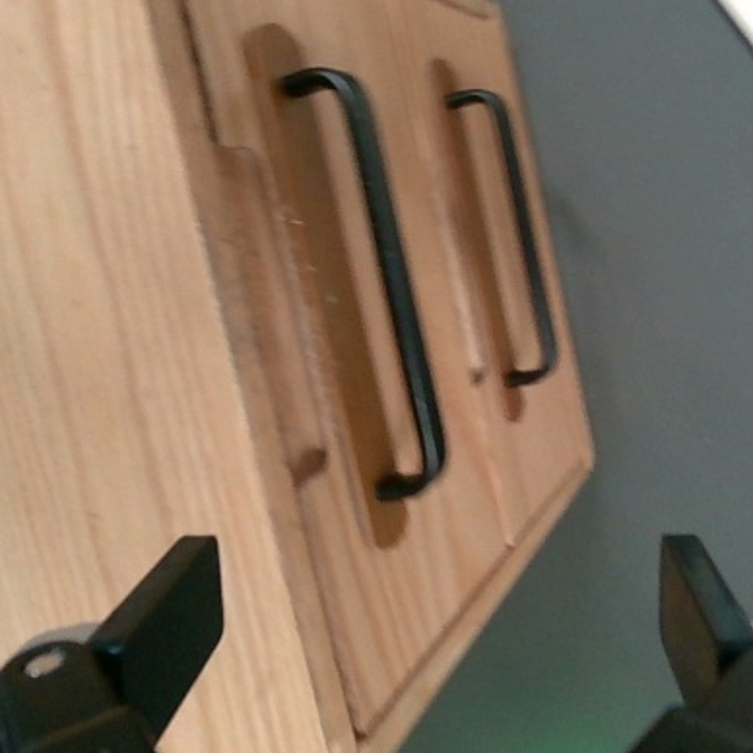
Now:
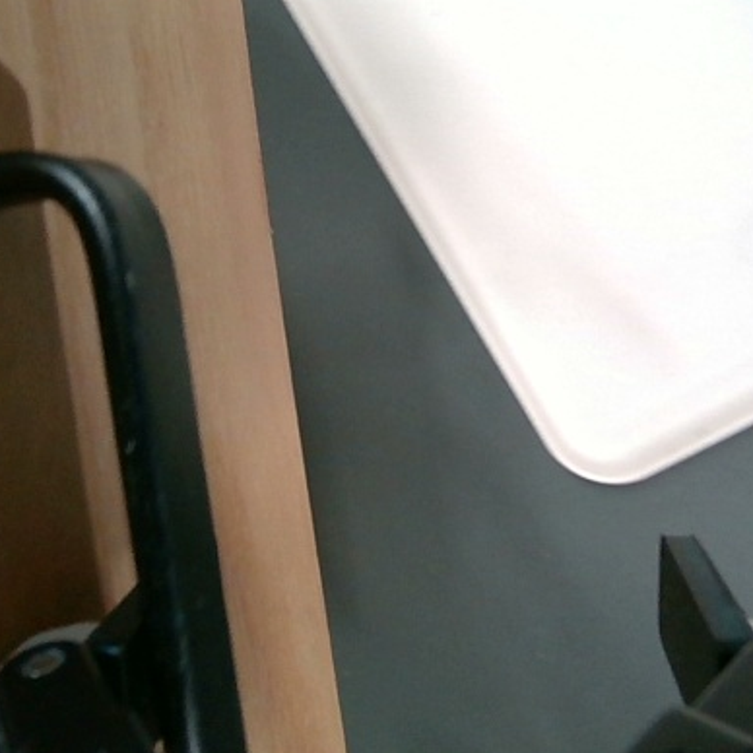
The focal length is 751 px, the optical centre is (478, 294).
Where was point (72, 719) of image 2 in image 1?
on the gripper
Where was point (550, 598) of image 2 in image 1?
out of view
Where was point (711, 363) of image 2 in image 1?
out of view
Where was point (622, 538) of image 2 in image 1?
out of view
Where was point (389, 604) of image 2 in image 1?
[747, 385]
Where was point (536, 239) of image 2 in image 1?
out of view
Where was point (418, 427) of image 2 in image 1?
out of view
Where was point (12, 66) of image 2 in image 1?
moved
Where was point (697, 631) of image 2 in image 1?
on the gripper
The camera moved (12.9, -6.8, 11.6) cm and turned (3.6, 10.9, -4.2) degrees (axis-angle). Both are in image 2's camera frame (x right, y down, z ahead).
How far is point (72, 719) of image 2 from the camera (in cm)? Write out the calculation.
Same point in image 1: it moves with the camera, so can't triangulate
Estimated depth ≈ 8.7 cm
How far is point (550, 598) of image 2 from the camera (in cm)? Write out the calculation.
Same point in image 1: out of view, so can't triangulate
Estimated depth ≈ 39.4 cm
